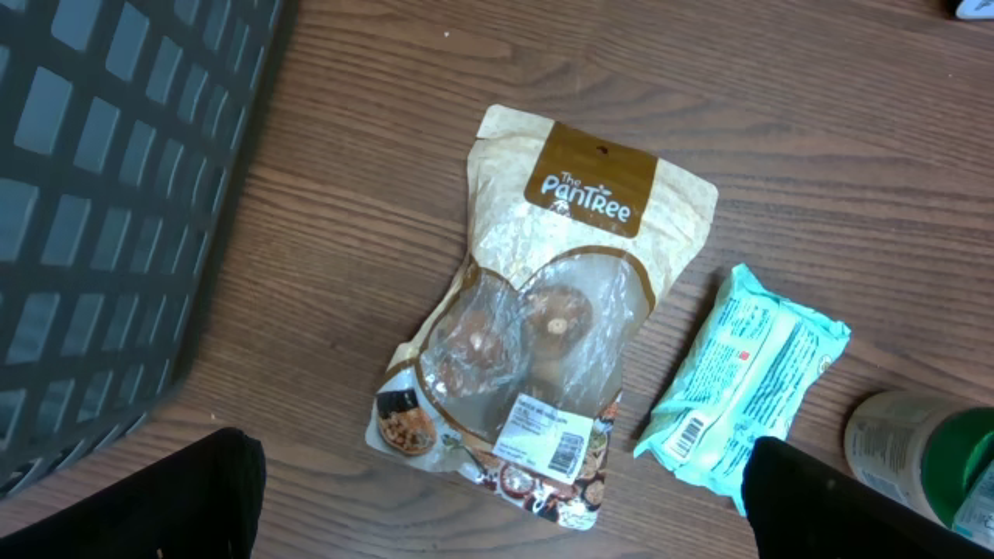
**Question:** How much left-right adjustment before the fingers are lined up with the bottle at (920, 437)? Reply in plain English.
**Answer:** Just about 21.7 cm right.

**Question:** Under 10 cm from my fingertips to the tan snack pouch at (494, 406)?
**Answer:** No

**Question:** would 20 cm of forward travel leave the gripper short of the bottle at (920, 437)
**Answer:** No

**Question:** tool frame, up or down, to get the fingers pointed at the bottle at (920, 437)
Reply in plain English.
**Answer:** Move down.

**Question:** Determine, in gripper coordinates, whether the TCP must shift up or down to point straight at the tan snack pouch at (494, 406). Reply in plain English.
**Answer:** It's down.

